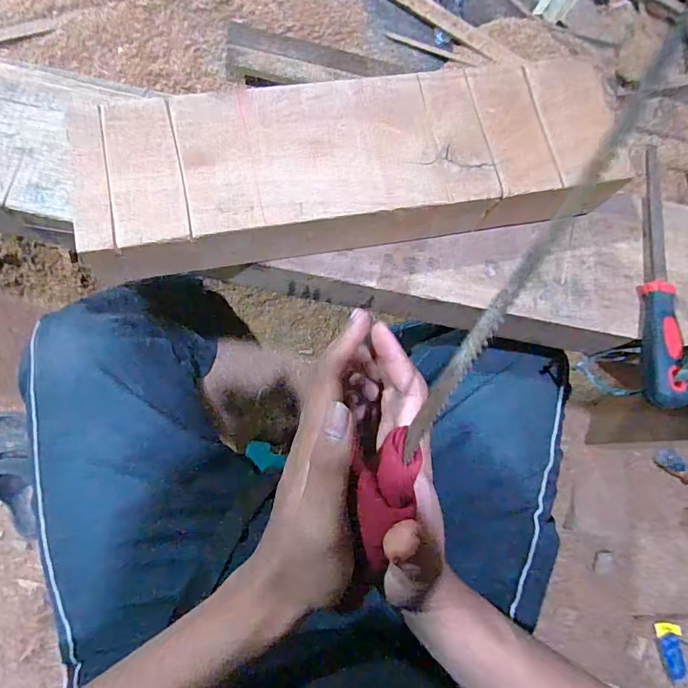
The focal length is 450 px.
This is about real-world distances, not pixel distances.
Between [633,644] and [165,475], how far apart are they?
1.17 m

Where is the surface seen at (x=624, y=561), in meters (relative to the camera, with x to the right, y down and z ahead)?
(0.670, 0.520, 1.098)

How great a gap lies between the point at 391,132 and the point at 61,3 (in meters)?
0.73

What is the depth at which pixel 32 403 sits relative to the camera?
0.43 metres

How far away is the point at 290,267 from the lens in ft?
1.23

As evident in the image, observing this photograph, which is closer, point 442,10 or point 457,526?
point 457,526

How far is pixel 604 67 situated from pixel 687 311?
0.91m

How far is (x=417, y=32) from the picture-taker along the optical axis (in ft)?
2.88

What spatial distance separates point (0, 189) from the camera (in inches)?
14.33

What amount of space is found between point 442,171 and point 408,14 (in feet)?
2.38

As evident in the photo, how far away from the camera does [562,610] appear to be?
41.47 inches

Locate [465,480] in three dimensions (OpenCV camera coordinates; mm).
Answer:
(124, 140, 464)

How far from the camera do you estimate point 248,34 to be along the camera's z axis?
770 mm

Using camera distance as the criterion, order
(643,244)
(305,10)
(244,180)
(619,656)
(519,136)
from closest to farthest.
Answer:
(244,180) < (519,136) < (643,244) < (305,10) < (619,656)

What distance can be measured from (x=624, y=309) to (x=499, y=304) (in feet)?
0.37

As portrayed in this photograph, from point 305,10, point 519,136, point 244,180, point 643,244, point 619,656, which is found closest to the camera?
point 244,180

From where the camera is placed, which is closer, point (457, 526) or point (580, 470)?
point (457, 526)

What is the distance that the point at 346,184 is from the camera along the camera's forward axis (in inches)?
13.08

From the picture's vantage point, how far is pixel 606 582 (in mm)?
1073

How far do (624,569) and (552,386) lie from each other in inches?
35.40

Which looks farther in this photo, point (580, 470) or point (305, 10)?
point (580, 470)

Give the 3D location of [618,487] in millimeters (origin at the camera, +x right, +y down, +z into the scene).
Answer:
(669, 348, 1117)

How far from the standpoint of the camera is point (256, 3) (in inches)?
30.28
